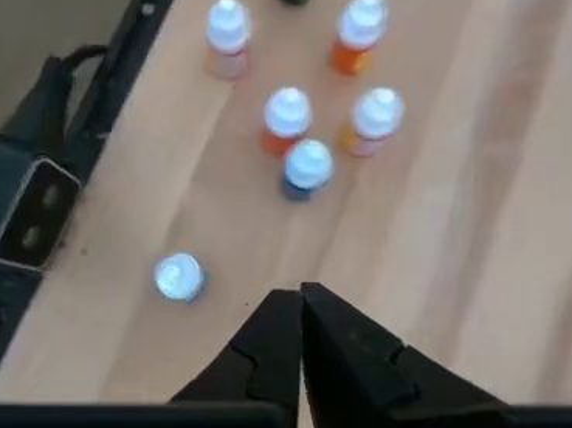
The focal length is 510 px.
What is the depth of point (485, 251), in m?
0.230
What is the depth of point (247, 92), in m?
0.243
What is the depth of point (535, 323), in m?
0.225
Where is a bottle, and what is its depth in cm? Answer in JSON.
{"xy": [363, 17], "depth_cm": 20.5}
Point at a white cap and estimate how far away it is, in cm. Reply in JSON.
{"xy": [228, 24], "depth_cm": 20.5}
